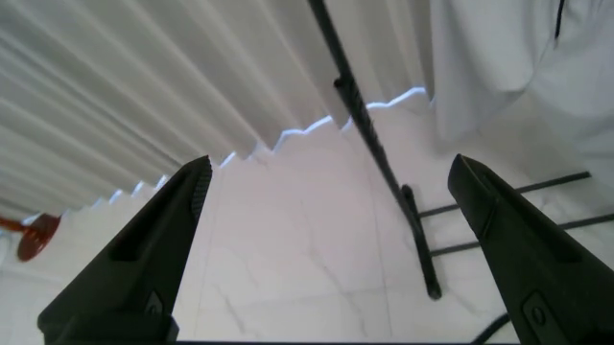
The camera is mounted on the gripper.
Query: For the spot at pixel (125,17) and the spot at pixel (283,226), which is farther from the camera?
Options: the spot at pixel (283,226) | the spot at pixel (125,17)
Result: the spot at pixel (283,226)
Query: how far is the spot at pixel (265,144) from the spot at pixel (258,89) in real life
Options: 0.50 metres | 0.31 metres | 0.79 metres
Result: 0.31 metres
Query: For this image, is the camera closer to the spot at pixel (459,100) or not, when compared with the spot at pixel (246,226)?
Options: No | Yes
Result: Yes
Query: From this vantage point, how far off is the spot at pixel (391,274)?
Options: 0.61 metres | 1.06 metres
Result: 1.06 metres
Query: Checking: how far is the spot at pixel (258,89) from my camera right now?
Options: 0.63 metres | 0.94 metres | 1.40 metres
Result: 1.40 metres
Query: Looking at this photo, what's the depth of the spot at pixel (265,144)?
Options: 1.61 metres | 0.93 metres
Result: 1.61 metres
